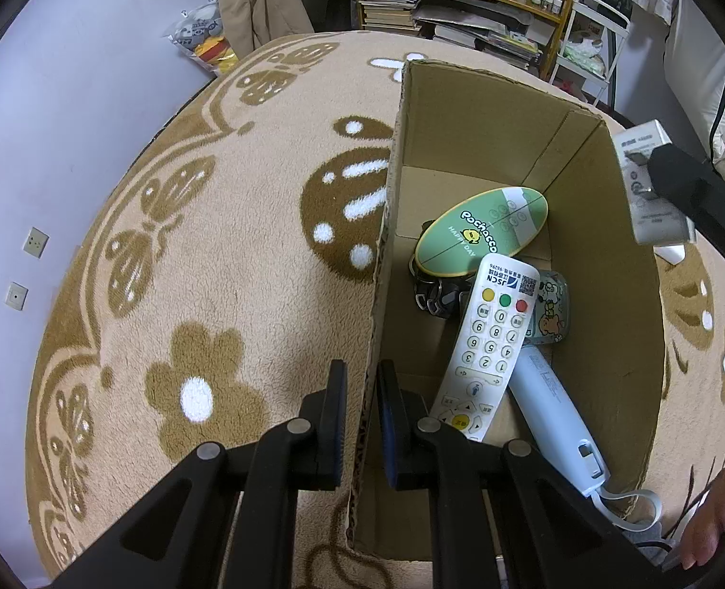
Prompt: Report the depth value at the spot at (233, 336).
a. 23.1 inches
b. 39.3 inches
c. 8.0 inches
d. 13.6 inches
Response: c. 8.0 inches

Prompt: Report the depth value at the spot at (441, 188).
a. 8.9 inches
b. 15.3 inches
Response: a. 8.9 inches

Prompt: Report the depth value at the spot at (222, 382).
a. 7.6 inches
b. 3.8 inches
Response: a. 7.6 inches

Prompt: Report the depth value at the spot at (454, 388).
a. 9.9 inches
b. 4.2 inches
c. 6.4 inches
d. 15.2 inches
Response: c. 6.4 inches

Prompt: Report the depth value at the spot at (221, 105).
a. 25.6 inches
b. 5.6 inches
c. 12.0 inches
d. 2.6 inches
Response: c. 12.0 inches

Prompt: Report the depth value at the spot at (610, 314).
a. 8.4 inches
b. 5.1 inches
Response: b. 5.1 inches

